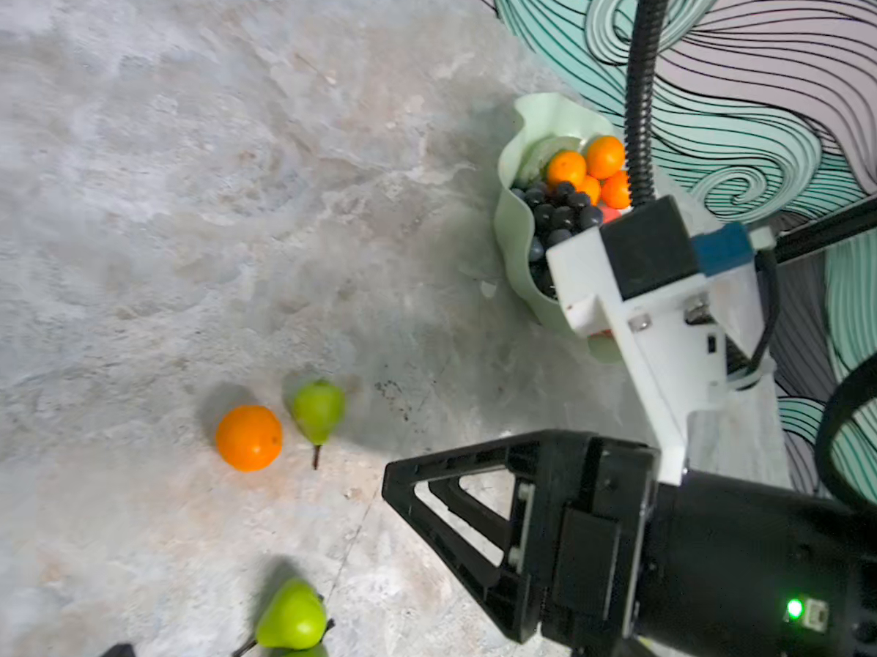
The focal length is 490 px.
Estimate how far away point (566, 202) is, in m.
0.386
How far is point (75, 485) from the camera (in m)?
0.220
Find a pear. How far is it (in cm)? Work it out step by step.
Pixel: (292, 624)
Edges: (261, 615), (308, 647)
Size in the image = sqrt((308 - 261)^2 + (647 - 615)^2) = 57 px
Physical size ≈ 2.7 cm
Distance = focal length * physical size / size in the image = 490 * 2.7 / 57 = 23.2 cm
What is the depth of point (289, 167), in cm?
32.5
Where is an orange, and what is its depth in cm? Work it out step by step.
Pixel: (248, 432)
Edges: (215, 439), (281, 439)
Size in the image = 281 - 215 = 66 px
Physical size ≈ 3.1 cm
Distance = focal length * physical size / size in the image = 490 * 3.1 / 66 = 23.0 cm
